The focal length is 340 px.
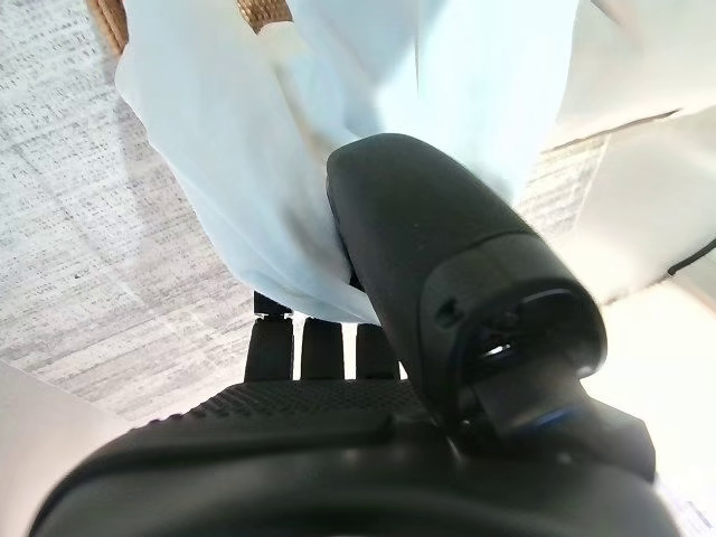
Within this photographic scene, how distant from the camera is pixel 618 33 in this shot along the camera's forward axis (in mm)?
410

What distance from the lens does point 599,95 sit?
18.72 inches

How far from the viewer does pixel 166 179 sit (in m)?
0.87

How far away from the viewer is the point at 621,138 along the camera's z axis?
143.7 cm

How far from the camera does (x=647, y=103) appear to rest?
49.6 centimetres

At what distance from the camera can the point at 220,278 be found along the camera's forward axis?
118.3 cm

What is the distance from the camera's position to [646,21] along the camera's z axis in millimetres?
400

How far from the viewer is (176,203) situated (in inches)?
36.60
